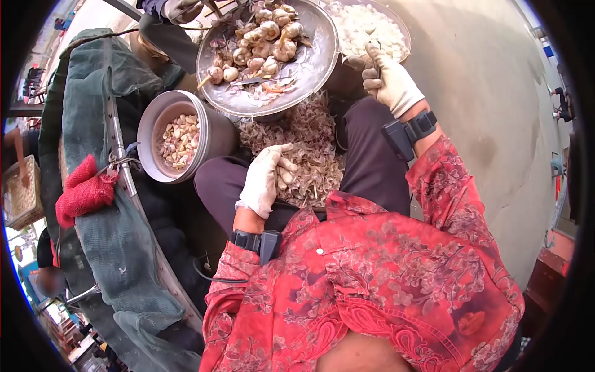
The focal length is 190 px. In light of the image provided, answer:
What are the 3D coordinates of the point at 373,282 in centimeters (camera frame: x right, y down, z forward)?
(10.3, 13.3, 19.8)

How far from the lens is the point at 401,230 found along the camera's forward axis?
0.240 metres

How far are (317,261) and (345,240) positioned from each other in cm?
5.3

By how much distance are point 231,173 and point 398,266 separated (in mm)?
375

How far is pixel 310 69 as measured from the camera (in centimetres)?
43.1

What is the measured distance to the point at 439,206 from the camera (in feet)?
0.821

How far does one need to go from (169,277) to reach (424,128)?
65.9cm

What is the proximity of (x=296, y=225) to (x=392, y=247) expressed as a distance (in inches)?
8.66

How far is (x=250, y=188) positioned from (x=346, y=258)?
0.203 meters

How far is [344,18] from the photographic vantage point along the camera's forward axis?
429 mm

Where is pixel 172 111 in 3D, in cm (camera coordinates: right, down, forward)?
(-44.6, -24.3, 57.7)

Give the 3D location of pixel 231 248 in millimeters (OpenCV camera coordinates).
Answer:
(-113, 132, 324)

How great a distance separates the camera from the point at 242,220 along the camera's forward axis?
331mm

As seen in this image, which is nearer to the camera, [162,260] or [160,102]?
[162,260]

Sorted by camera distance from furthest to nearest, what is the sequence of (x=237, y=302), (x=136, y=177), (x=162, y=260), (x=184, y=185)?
(x=184, y=185) > (x=136, y=177) > (x=162, y=260) > (x=237, y=302)

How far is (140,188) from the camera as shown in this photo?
0.457 meters

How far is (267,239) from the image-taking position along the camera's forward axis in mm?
330

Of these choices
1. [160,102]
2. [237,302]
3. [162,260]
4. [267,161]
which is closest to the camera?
[237,302]

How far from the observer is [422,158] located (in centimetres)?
25.6

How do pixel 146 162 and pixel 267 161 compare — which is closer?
pixel 267 161

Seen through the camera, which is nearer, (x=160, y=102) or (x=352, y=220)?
(x=352, y=220)

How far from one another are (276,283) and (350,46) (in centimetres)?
60.5

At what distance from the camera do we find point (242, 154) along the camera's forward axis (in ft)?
2.720
